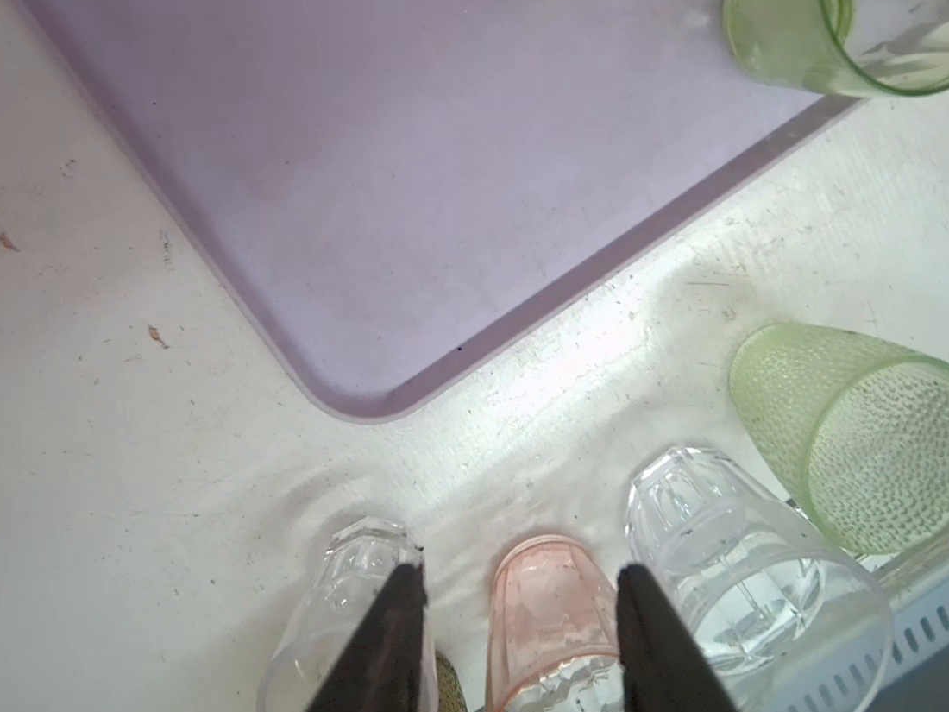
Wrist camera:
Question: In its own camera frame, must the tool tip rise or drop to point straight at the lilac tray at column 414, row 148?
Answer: up

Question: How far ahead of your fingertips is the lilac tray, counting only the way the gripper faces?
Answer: 17.5 cm

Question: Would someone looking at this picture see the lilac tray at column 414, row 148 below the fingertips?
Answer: no

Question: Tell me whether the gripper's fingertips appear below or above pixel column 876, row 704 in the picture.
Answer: above

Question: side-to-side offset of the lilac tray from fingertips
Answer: left by 4.0 cm

